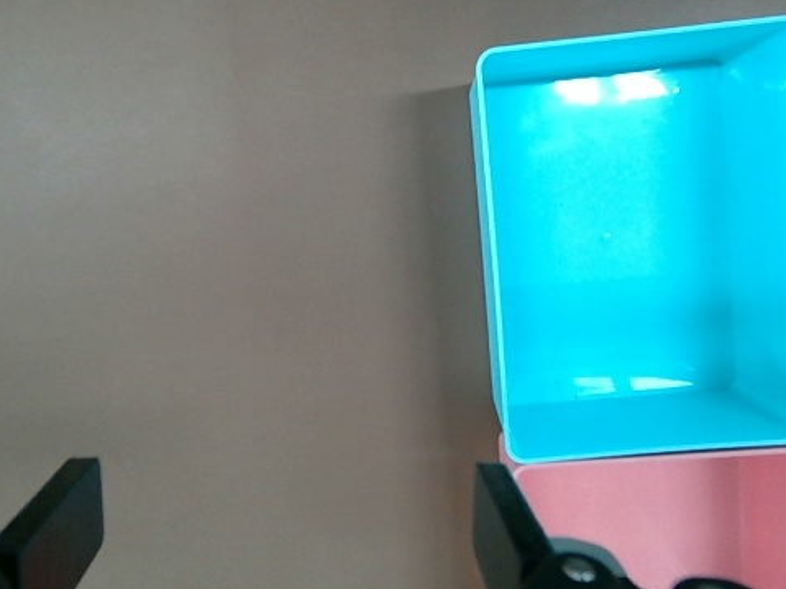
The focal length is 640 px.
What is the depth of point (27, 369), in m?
0.605
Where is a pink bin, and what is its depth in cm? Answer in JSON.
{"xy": [734, 514], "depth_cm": 57.4}
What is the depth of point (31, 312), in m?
0.599
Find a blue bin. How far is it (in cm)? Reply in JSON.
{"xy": [647, 159], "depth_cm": 55.3}
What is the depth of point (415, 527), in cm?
60.0
